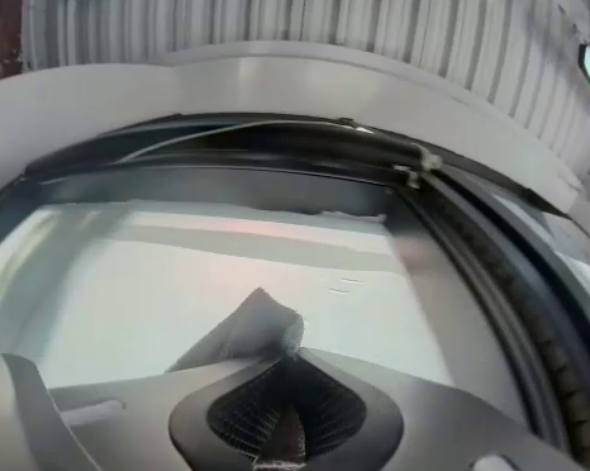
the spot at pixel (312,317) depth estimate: 14.4 centimeters.
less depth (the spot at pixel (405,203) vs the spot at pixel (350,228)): The spot at pixel (405,203).
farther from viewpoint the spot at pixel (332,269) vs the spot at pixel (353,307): The spot at pixel (332,269).
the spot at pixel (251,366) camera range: 7.6 centimeters.
